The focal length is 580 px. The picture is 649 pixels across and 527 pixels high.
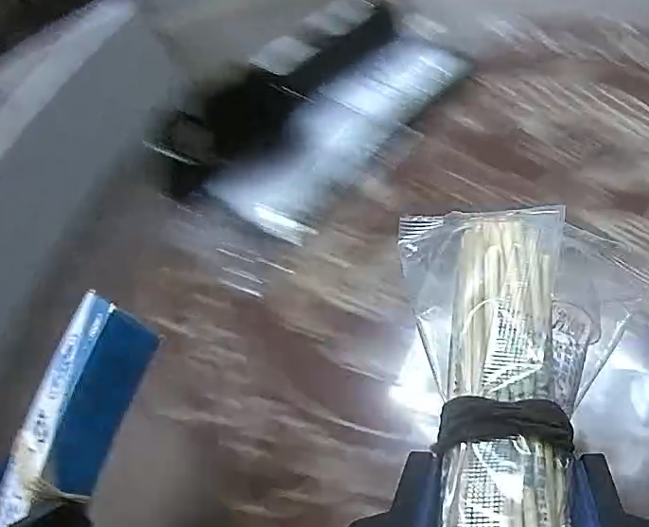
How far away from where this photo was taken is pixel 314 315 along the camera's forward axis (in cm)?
25.8

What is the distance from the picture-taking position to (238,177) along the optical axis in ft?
1.104

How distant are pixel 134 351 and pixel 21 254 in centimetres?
26.7

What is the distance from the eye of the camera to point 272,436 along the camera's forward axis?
22.8 cm

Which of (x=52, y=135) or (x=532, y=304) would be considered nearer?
(x=532, y=304)

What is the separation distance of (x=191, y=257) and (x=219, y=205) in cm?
3.4

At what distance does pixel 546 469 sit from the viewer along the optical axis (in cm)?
9.8

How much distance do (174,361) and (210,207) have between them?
0.104 meters

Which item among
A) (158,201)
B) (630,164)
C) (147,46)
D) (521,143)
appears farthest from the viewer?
(147,46)

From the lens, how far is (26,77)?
0.540m

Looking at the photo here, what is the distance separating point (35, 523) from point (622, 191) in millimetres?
261

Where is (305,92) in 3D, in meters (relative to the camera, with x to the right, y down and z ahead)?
(-0.016, -0.104, 0.347)

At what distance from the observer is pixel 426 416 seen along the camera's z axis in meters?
0.201

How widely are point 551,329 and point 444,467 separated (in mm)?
44

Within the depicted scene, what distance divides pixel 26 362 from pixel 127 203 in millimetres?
134

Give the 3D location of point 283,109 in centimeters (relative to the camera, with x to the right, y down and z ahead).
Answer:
(-2.8, -9.0, 33.8)

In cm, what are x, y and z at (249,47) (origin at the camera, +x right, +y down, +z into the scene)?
(-7.8, -19.5, 50.9)

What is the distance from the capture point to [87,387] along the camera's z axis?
0.180 metres

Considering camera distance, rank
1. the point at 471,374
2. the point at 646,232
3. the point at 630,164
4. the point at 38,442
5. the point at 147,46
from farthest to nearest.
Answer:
the point at 147,46 > the point at 630,164 > the point at 646,232 > the point at 38,442 > the point at 471,374

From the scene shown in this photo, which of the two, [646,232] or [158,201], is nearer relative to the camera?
[646,232]

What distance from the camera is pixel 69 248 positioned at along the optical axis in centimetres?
42.2

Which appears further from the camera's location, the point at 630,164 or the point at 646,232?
the point at 630,164

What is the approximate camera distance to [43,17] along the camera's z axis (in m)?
3.820
